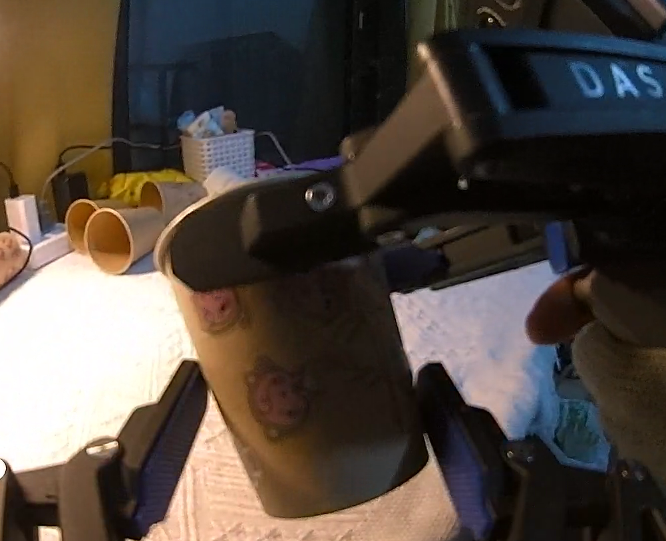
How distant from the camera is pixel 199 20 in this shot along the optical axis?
0.844 metres

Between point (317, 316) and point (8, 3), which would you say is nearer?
point (317, 316)

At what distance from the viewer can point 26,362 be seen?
0.808 feet

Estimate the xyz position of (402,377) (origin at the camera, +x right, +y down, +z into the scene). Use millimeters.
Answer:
(19, 28, 104)

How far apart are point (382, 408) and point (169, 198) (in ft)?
1.601

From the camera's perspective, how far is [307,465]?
0.297 feet

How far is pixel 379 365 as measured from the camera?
0.099 meters

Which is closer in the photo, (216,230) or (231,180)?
(216,230)

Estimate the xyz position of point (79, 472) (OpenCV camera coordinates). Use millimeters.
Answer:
(-50, 40, 62)

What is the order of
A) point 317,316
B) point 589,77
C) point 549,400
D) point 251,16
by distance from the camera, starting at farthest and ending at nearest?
1. point 251,16
2. point 549,400
3. point 317,316
4. point 589,77

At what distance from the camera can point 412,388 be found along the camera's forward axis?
10.8 cm

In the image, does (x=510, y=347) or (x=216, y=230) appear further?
(x=510, y=347)

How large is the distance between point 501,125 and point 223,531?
0.195 metres

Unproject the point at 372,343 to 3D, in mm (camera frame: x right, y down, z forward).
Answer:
(10, 18, 100)

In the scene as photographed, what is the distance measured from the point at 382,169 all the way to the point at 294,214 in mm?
19

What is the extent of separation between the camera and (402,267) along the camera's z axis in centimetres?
15.2

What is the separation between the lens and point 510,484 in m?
0.070

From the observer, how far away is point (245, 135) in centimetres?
61.6

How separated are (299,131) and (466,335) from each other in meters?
1.045

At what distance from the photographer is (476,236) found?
0.146 m

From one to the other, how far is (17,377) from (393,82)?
3.926 ft

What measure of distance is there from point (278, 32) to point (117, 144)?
0.709 metres

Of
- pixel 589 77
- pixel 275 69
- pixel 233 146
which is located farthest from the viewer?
pixel 275 69
